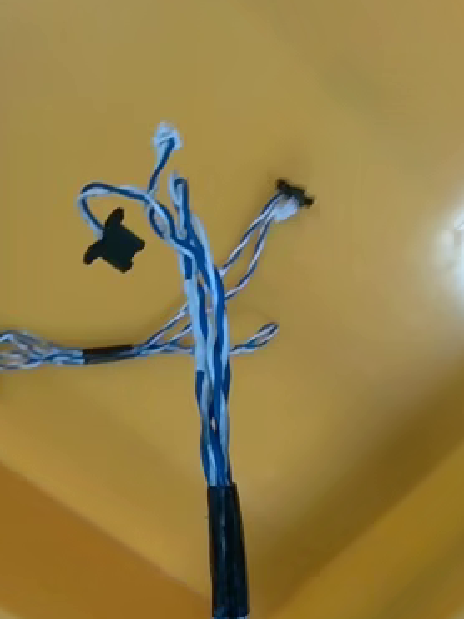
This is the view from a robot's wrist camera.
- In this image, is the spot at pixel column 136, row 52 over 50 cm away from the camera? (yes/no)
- no
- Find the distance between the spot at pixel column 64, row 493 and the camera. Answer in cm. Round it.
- 28 cm
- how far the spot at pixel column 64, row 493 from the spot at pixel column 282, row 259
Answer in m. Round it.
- 0.14 m
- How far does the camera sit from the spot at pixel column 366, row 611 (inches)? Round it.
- 10 in
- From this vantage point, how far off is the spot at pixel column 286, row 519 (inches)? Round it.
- 11 in
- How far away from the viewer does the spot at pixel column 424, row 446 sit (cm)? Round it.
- 28 cm
